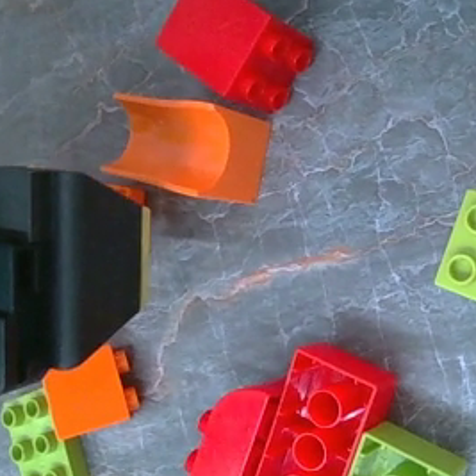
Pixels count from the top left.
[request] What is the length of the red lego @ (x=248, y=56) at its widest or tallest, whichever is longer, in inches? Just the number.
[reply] 1.9
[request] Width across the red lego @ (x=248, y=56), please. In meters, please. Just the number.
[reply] 0.031
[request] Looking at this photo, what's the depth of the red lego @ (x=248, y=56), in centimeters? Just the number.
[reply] 23.2
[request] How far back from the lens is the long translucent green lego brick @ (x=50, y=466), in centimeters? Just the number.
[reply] 30.3
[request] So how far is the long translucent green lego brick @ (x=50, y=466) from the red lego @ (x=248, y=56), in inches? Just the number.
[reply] 7.8
